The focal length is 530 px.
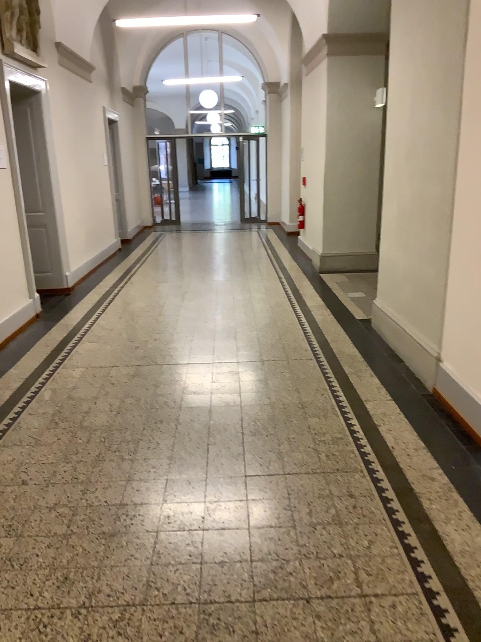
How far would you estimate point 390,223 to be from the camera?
4484 millimetres

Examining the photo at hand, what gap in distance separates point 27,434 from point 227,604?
5.86 feet

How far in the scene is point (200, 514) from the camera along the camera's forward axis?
2441 millimetres

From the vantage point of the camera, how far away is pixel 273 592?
1.99m

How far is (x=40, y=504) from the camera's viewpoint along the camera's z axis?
254cm

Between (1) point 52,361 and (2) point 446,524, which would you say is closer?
(2) point 446,524

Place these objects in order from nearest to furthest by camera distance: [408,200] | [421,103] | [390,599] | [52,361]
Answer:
[390,599] → [421,103] → [408,200] → [52,361]

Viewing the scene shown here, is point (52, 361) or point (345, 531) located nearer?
point (345, 531)

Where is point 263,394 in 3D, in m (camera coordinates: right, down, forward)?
(0.16, 0.55, 3.69)

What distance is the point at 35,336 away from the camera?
4.91 metres

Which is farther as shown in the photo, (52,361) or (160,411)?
(52,361)

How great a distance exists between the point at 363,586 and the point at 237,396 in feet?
5.86

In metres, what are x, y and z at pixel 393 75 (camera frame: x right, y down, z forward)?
(1.18, -1.83, 4.11)

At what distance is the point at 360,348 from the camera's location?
173 inches

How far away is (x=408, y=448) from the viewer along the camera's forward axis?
291cm

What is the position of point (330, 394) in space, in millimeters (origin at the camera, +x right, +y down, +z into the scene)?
(620, 542, 3635)

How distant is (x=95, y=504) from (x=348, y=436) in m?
1.44

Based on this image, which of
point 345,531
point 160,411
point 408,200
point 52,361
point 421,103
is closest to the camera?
point 345,531

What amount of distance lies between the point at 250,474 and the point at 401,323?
213 centimetres

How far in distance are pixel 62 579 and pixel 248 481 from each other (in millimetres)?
968

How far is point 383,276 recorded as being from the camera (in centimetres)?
470

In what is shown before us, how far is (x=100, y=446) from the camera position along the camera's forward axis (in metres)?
3.05

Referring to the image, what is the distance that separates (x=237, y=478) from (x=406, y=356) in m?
1.98
